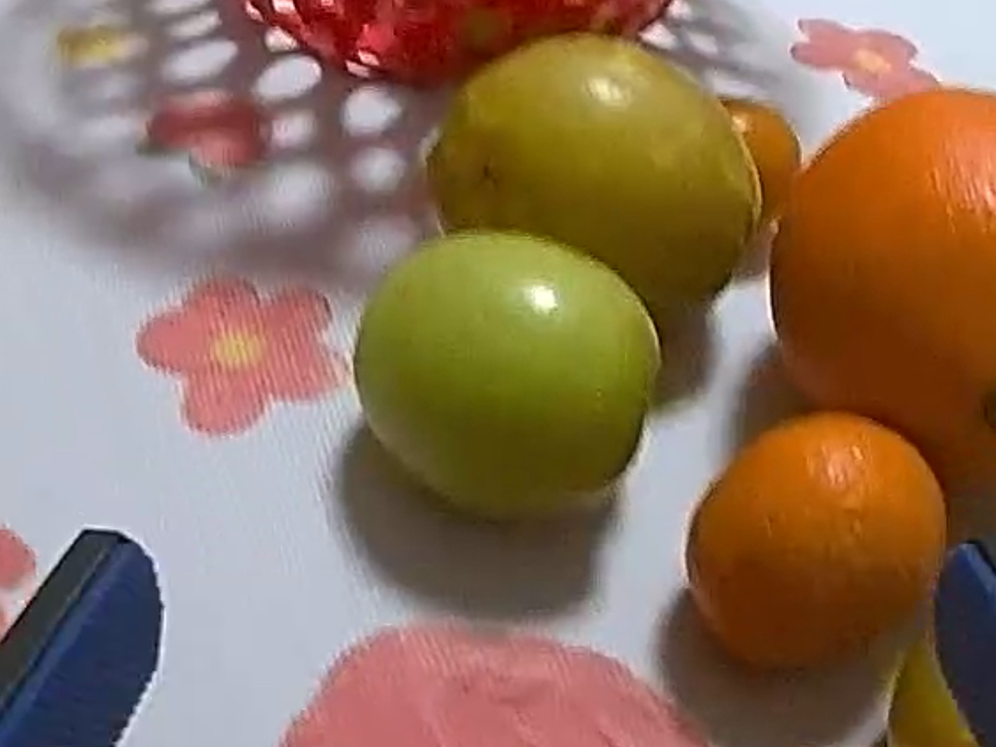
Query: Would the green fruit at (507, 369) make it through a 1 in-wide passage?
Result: No.
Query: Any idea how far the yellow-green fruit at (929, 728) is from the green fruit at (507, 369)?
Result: 3.5 in.
